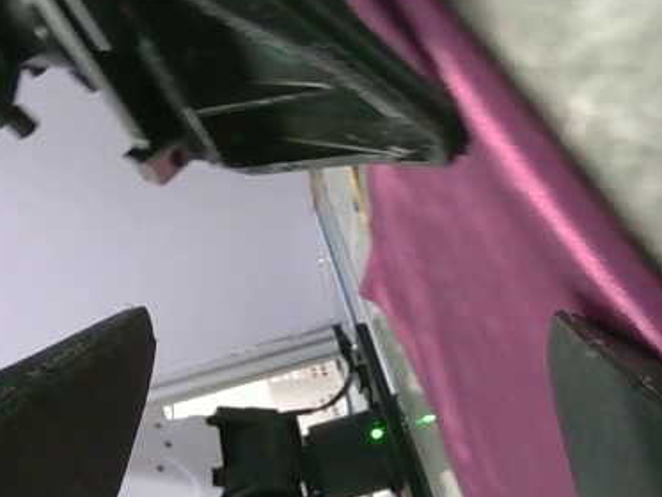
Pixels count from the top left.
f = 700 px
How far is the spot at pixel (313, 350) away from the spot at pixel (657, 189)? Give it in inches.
31.0
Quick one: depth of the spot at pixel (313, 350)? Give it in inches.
34.9
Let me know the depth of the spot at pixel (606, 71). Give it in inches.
4.9
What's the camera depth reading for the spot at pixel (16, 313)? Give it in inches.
31.1
